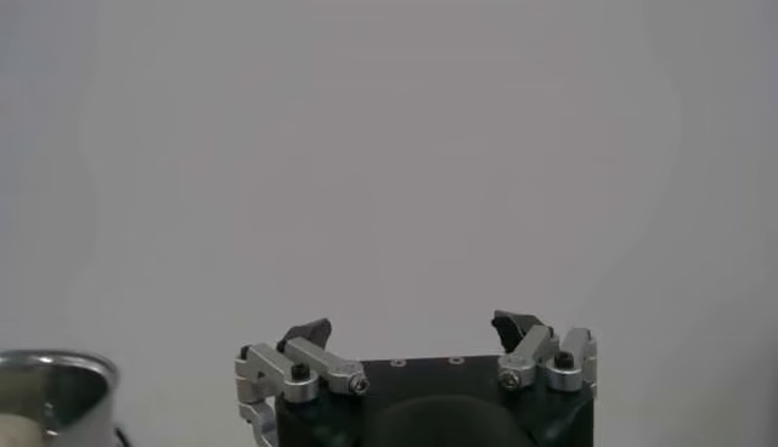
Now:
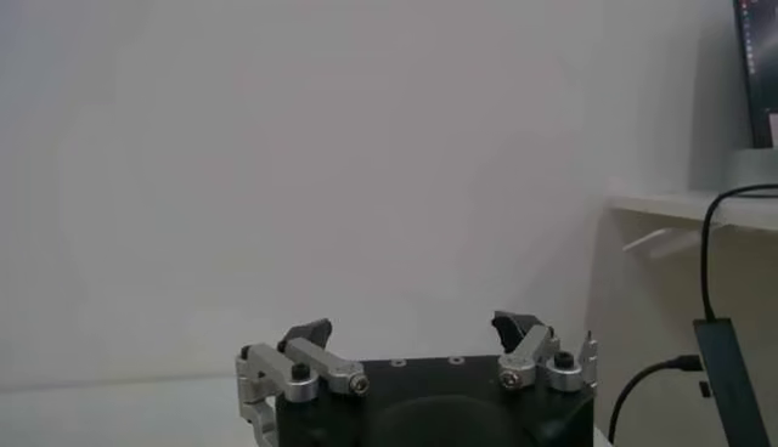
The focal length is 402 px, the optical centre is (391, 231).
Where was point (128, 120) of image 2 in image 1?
[264, 221]
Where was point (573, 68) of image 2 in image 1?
[739, 183]
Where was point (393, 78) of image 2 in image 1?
[523, 190]
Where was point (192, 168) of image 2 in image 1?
[317, 268]
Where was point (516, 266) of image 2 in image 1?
[660, 403]
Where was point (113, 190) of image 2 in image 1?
[246, 283]
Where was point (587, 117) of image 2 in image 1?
[759, 239]
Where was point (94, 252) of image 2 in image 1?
[225, 337]
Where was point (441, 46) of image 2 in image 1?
[578, 159]
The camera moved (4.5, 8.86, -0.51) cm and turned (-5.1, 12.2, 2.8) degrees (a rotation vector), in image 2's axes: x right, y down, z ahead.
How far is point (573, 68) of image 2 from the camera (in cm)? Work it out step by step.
Same point in image 1: (739, 183)
Lens distortion: small
With the camera's turn undone = (739, 183) rotated by (5.1, -12.2, -2.8) degrees = (612, 142)
Disparity in y = 142 − 68 = 74 px
Pixels from centre = 142 − 231 = -89 px
Depth = (focal length × move down − pixels from centre × move ahead) ÷ disparity = (402 × 8.86 − (-89) × (-0.51)) ÷ 74 = (3561.72 − 45.39) ÷ 74 = 3516.33 ÷ 74 = 47.5 cm
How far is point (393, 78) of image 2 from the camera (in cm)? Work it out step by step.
Same point in image 1: (523, 190)
Lens distortion: small
With the camera's turn undone = (523, 190) rotated by (5.1, -12.2, -2.8) degrees = (431, 152)
Disparity in y = 152 − 78 = 74 px
Pixels from centre = 152 − 231 = -79 px
Depth = (focal length × move down − pixels from centre × move ahead) ÷ disparity = (402 × 8.86 − (-79) × (-0.51)) ÷ 74 = (3561.72 − 40.29) ÷ 74 = 3521.43 ÷ 74 = 47.6 cm
